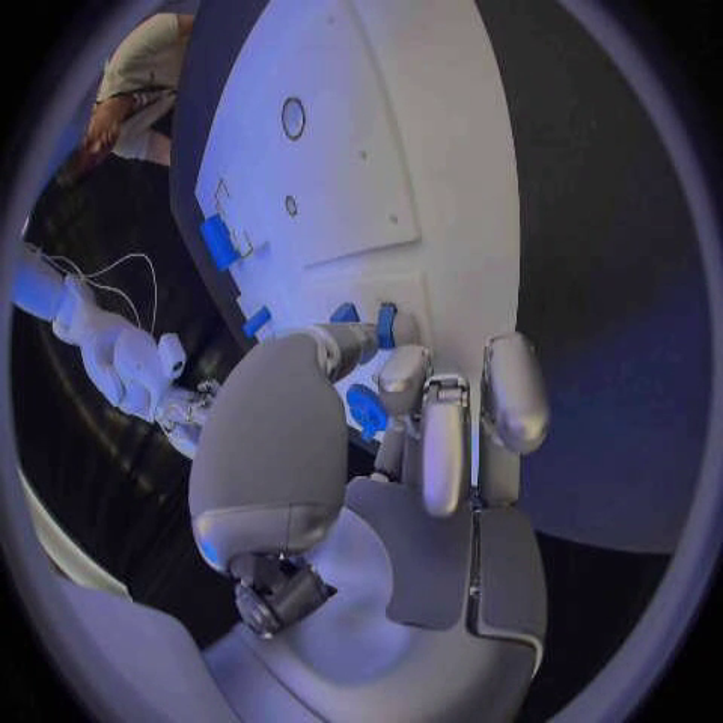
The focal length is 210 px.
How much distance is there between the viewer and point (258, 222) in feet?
0.55

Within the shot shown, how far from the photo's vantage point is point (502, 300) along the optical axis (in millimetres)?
91

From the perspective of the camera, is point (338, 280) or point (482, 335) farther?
point (338, 280)

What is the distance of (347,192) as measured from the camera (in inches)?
4.01

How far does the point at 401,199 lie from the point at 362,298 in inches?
2.61

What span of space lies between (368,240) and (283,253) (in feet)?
0.34

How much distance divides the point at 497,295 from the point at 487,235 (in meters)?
0.03

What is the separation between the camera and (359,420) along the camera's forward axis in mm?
248

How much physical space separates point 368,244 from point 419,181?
4.3 centimetres

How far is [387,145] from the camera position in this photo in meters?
0.08

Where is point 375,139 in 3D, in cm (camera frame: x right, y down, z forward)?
(0.6, -8.7, 7.7)

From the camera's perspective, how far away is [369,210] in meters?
0.10

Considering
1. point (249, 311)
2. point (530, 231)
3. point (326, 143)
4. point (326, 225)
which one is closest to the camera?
point (530, 231)

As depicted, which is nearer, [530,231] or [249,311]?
[530,231]

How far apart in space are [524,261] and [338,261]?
0.396 ft

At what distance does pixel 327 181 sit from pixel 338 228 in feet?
0.08

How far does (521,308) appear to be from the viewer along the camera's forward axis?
8.6 centimetres

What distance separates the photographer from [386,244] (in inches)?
4.25

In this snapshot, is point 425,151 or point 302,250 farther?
point 302,250

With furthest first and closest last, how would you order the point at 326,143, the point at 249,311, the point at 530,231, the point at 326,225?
1. the point at 249,311
2. the point at 326,225
3. the point at 326,143
4. the point at 530,231

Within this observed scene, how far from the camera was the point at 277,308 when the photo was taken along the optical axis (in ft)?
0.79

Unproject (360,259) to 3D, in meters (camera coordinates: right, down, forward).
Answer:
(-0.002, -0.055, 0.131)

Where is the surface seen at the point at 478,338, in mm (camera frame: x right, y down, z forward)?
(69, -12, 111)
